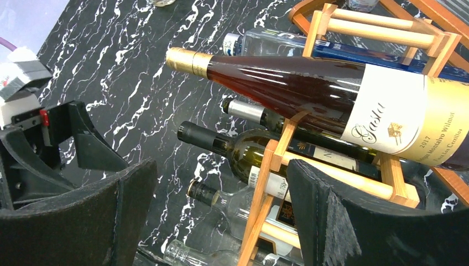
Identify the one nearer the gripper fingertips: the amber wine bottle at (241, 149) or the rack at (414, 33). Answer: the amber wine bottle
